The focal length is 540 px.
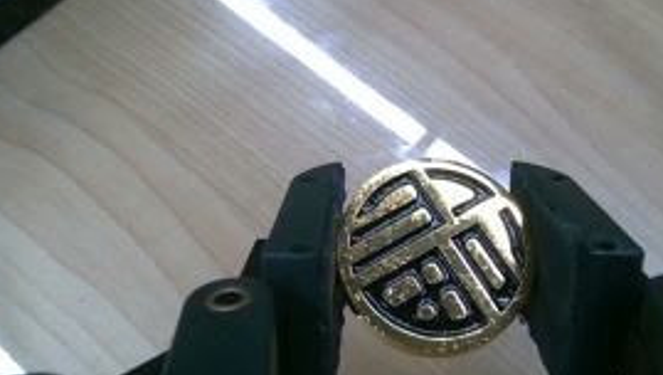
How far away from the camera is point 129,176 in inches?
6.64

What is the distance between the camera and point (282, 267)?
0.236ft

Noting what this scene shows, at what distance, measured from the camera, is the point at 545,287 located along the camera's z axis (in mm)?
80

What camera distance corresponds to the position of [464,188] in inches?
3.58

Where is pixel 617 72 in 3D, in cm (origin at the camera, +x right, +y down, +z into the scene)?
(9.4, -3.8, 16.7)

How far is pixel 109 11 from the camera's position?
0.19 metres

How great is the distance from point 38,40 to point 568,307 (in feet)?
0.63

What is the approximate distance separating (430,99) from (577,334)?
0.11m

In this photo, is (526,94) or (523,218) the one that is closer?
(523,218)

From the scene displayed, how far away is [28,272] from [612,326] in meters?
0.15

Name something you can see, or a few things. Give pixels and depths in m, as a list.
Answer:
- round gold-and-black knob [432,257]: 0.087 m

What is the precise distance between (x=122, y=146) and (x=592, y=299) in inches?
5.76

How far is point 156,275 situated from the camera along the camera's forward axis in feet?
0.51

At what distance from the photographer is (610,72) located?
167 mm

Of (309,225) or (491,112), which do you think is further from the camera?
(491,112)

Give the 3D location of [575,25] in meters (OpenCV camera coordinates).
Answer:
(0.084, -0.056, 0.175)

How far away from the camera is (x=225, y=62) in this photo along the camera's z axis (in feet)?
0.59

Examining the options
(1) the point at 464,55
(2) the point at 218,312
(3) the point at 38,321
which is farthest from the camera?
(1) the point at 464,55
